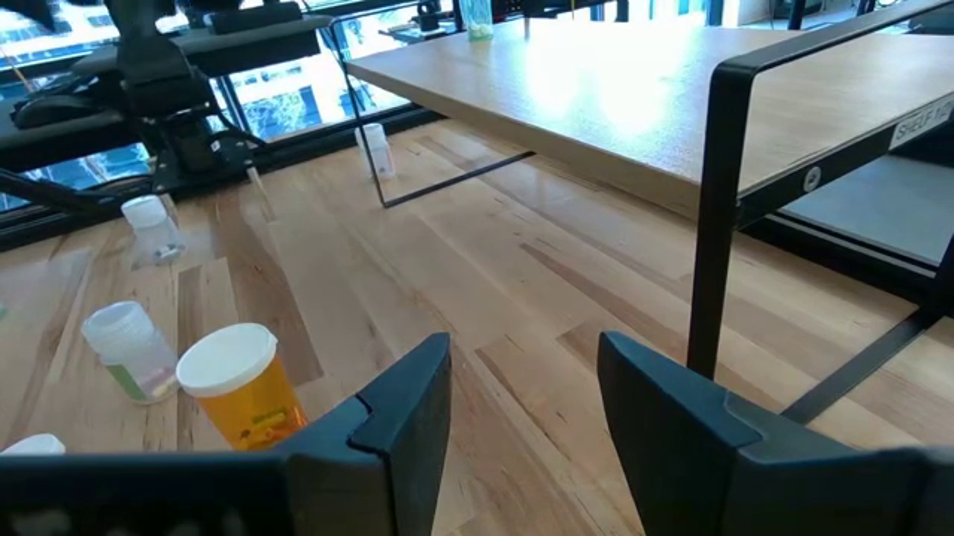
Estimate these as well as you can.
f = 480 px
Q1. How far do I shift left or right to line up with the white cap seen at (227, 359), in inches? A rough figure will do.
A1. Roughly 5 in to the left for the white cap seen at (227, 359).

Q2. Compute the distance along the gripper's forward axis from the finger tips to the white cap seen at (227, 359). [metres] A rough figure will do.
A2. Around 0.10 m forward.

